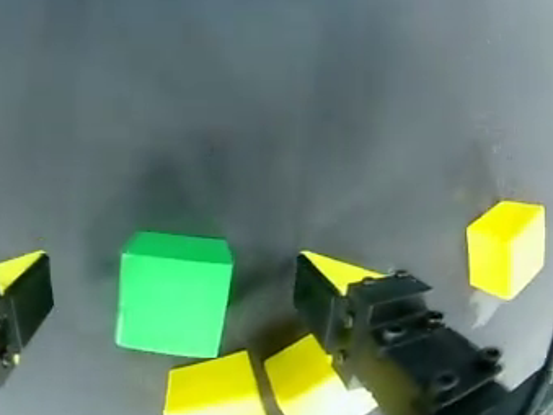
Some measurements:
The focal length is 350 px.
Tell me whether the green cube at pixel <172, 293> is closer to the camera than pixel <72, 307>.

Yes.

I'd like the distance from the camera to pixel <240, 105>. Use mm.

Around 108 mm.

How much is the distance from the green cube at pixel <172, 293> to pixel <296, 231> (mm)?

Around 50 mm.

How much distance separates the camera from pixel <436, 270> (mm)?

Around 133 mm.

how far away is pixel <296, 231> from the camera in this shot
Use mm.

Around 118 mm.

